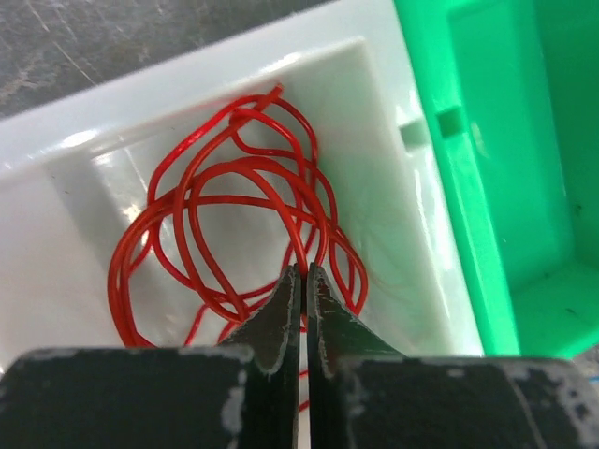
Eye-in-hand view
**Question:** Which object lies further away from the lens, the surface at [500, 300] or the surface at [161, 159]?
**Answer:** The surface at [161, 159]

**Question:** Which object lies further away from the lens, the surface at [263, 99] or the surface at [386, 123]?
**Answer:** The surface at [263, 99]

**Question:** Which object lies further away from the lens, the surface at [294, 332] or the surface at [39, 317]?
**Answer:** The surface at [39, 317]

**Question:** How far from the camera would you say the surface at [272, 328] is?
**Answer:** 8.9 cm

